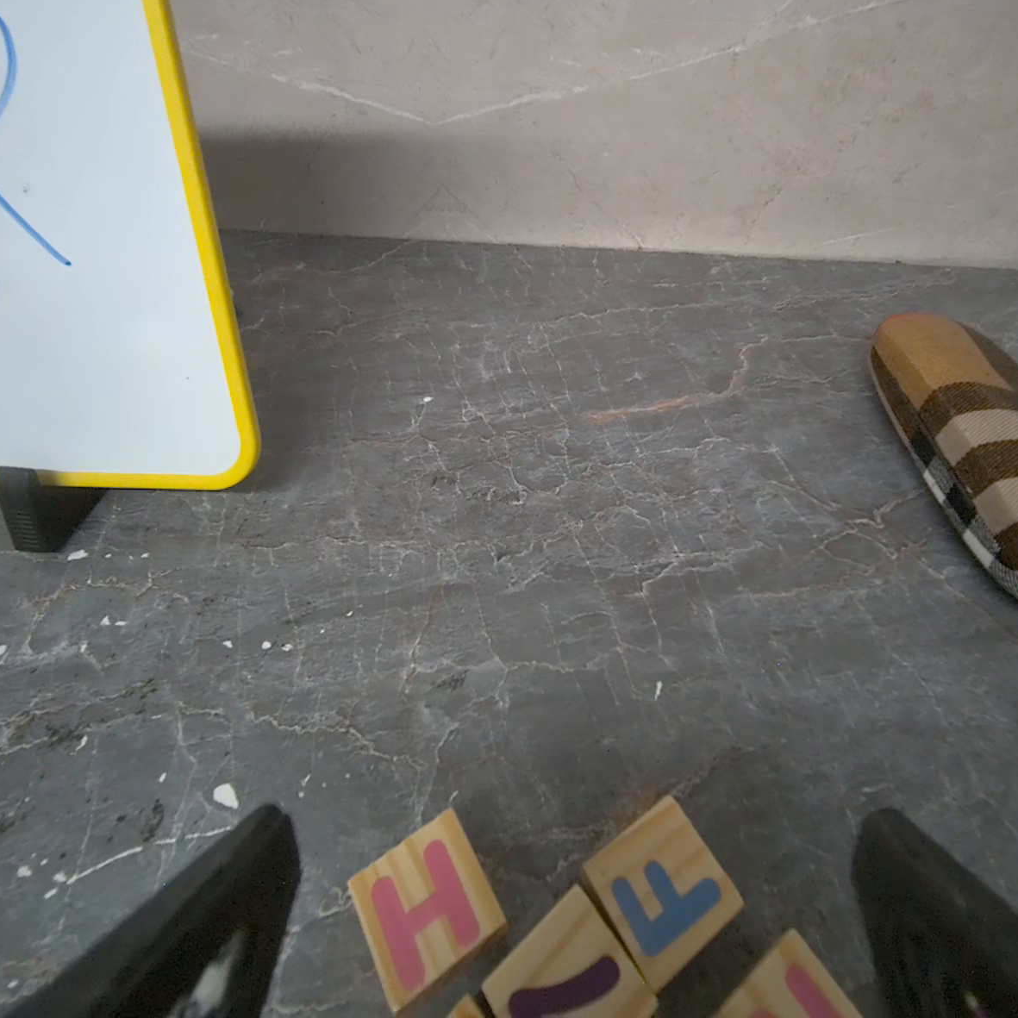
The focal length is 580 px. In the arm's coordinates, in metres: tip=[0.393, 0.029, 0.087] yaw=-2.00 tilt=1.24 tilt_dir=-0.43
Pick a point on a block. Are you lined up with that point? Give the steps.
Block: pixel (423, 897)
Where the gripper would land, going straight down: (582, 922)
Offset right in the image ≈ -0.040 m
Offset up in the image ≈ 0.004 m
Image right, in the arm's axes = (cos(yaw), sin(yaw)) = (cos(-2.00), sin(-2.00)) = (-0.416, -0.909)
Image up, in the arm's axes = (-sin(yaw), cos(yaw)) = (0.909, -0.416)
Move = offset right × image right + offset up × image up = -0.040 × (-0.416, -0.909) + 0.004 × (0.909, -0.416) = (0.020, 0.035) m
Target = tip + move = (0.393, 0.029) + (0.020, 0.035) = (0.413, 0.064) m
Distance to move = √(0.020² + 0.035²) = 0.040 m
Lined up (within 0.02 m)? 0.040 ≥ 0.02, so no
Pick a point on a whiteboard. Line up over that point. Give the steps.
Whiteboard: pixel (15, 326)
Where the gripper would land, going straight down: (582, 922)
Offset right in the image ≈ -0.202 m
Offset up in the image ≈ 0.148 m
Image right, in the arm's axes = (cos(yaw), sin(yaw)) = (cos(-2.00), sin(-2.00)) = (-0.416, -0.909)
Image up, in the arm's axes = (-sin(yaw), cos(yaw)) = (0.909, -0.416)
Move = offset right × image right + offset up × image up = -0.202 × (-0.416, -0.909) + 0.148 × (0.909, -0.416) = (0.219, 0.122) m
Target = tip + move = (0.393, 0.029) + (0.219, 0.122) = (0.612, 0.151) m
Distance to move = √(0.219² + 0.122²) = 0.251 m
Lined up before the move (within 0.02 m)? 0.251 ≥ 0.02, so no
